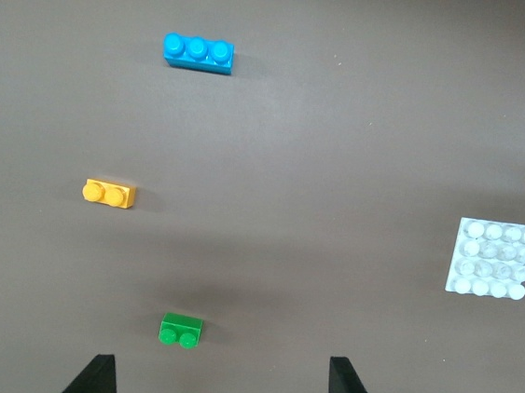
Swinging the camera to the left, is the yellow block at (115, 195) lost from view later or earlier than the middle of the current shot?
later
If this image were displayed mirrored, would the green brick at (179, 328) show up on the right or left half?
right
From the camera's view, if a tape measure were pulled out from the gripper to reach the yellow block at (115, 195), which way would it extend, left or right?
left
